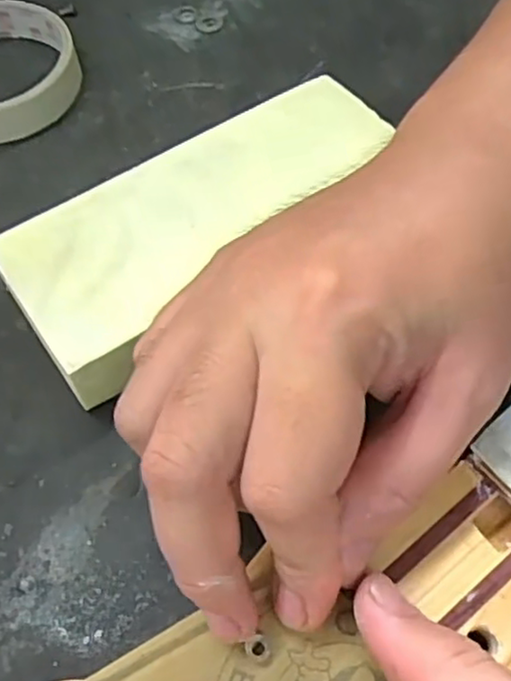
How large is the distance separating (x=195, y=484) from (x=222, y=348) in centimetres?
3.4

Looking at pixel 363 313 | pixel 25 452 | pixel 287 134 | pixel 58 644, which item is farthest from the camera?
pixel 287 134

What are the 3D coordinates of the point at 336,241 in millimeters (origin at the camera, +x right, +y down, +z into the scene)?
(20, -25, 173)

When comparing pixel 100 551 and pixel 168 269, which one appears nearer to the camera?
pixel 100 551

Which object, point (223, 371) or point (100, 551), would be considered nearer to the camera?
point (223, 371)

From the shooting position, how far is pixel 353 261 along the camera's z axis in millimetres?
168

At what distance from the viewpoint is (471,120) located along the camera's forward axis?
220mm

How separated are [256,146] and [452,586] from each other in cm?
19.2

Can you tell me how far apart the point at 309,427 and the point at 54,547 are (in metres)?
0.12

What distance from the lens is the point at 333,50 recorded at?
369 mm

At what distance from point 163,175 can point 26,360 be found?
0.09 meters

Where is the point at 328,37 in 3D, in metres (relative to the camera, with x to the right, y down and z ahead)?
(0.040, -0.163, 0.373)

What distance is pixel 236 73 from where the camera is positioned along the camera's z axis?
361mm

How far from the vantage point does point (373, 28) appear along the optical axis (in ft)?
1.23

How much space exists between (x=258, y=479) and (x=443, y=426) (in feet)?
0.18

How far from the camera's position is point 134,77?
0.36 meters

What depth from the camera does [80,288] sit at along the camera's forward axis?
25.4cm

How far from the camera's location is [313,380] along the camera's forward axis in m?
0.16

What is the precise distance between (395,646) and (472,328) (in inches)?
3.31

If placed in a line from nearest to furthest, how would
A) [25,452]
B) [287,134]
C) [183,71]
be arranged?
1. [25,452]
2. [287,134]
3. [183,71]

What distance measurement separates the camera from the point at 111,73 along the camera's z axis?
1.199 feet

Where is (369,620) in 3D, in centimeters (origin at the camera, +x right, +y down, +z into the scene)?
(3.0, 7.4, 17.6)
